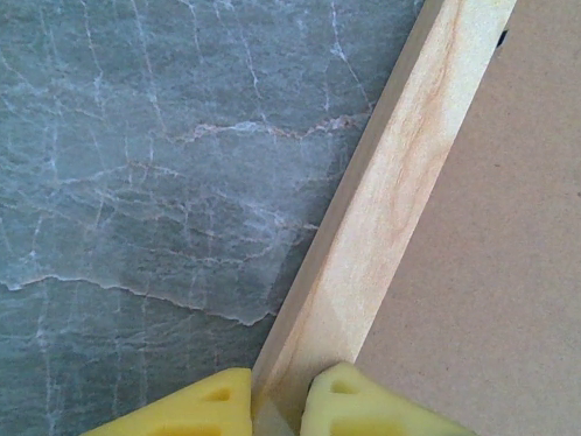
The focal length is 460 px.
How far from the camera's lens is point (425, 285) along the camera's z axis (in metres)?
0.109

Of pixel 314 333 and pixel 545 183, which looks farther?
pixel 545 183

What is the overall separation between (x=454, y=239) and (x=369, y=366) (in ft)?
0.119

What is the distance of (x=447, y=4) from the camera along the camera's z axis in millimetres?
96

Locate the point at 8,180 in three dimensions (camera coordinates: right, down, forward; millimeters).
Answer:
(-58, -8, 92)

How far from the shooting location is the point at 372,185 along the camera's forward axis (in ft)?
0.306

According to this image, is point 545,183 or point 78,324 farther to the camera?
point 545,183

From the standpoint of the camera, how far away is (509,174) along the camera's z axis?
11.3cm

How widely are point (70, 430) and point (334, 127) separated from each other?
88 mm

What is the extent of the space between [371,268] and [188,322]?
4.1cm

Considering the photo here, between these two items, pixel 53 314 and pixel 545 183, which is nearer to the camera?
pixel 53 314

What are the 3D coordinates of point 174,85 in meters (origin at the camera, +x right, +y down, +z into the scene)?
(-0.025, -0.029, 0.099)

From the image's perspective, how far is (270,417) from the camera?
89 mm

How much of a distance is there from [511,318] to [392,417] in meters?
0.060

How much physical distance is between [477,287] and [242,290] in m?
0.057

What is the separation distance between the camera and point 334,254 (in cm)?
9.1

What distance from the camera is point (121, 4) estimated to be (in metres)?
0.097

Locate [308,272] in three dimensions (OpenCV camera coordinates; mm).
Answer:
(4, 11, 96)

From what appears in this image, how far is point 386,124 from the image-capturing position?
0.094 meters

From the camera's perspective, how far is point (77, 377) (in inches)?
3.72
